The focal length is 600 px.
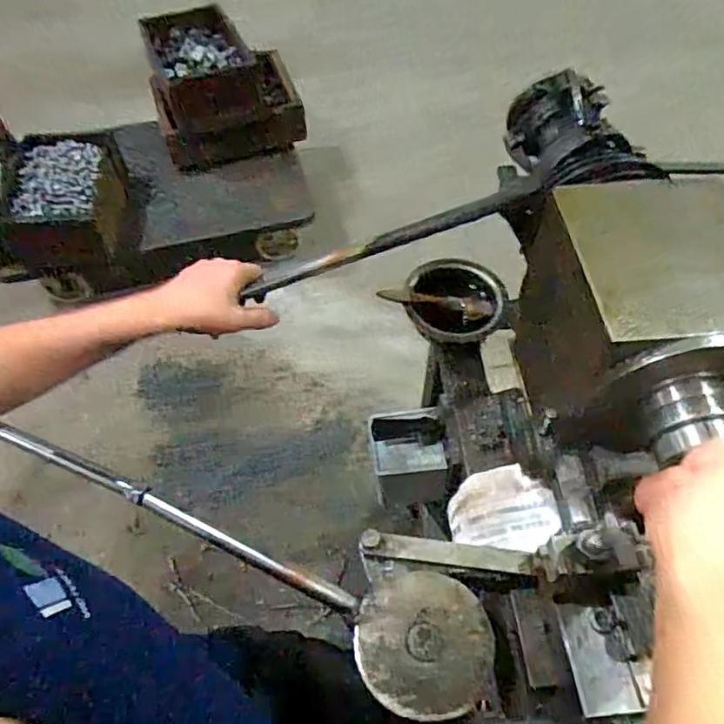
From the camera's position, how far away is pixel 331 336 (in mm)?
1774

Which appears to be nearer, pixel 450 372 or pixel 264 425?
pixel 450 372

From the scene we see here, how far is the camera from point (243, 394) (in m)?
1.667

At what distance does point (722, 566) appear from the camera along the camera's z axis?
0.310 meters

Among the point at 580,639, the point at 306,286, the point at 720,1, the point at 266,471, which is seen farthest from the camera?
the point at 306,286

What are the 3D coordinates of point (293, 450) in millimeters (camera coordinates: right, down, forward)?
(-177, 229, 1569)

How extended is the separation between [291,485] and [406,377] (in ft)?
1.407

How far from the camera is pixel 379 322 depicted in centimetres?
182.2

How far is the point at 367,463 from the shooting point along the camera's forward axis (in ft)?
5.052

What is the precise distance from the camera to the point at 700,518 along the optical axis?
331mm

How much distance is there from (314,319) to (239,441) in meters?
0.450

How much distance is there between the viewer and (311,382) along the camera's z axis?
65.90 inches

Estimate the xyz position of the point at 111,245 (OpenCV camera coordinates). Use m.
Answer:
(-0.633, -0.294, 1.530)

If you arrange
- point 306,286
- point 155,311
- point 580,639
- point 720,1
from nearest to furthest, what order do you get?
point 580,639, point 155,311, point 720,1, point 306,286

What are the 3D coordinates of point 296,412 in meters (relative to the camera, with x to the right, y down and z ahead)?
(-0.177, 0.134, 1.626)

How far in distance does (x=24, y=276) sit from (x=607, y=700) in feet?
5.186

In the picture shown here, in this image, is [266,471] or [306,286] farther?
[306,286]

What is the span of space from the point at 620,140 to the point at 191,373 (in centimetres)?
134.6

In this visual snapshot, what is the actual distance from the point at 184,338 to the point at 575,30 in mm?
1334

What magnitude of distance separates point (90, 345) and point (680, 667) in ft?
1.622

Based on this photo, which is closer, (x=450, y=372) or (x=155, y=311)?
(x=155, y=311)

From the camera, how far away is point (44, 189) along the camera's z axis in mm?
1510

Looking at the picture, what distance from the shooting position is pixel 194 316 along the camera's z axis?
545 mm
